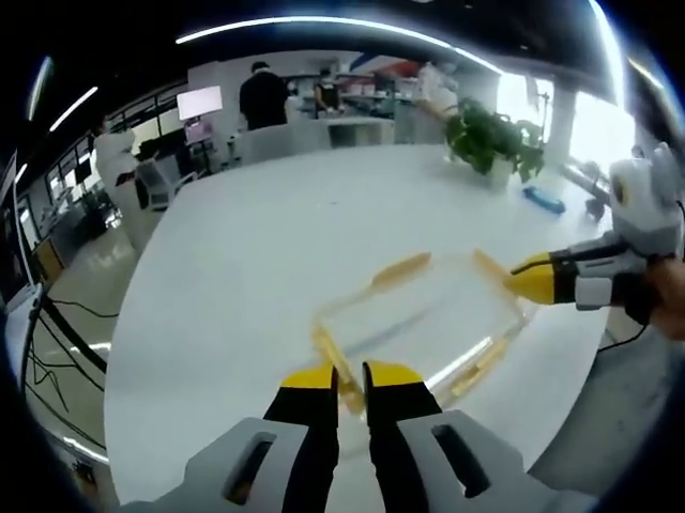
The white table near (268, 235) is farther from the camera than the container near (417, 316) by 0.160 m.
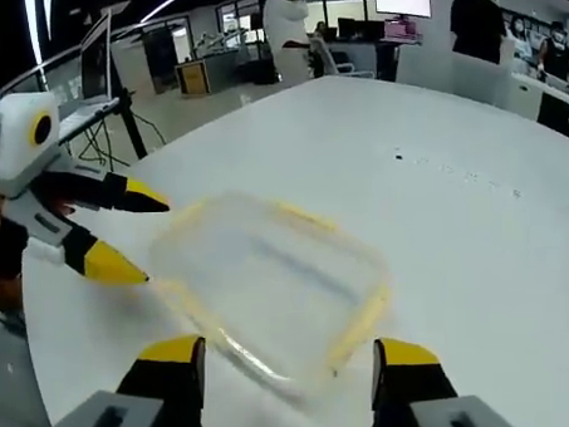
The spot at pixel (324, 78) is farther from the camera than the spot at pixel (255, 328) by 0.761 m.
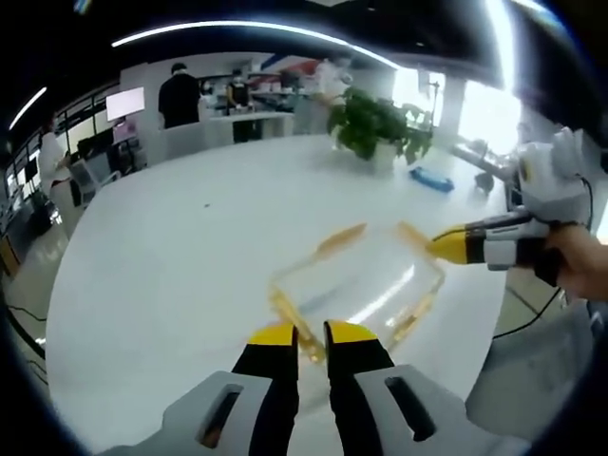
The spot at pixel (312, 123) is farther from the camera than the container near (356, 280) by 1.117 m.
